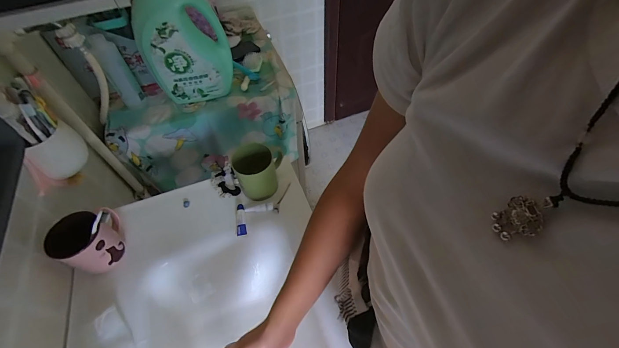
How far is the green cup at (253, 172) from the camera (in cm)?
62.9
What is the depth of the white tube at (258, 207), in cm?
63.1
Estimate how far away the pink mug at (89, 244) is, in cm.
55.5
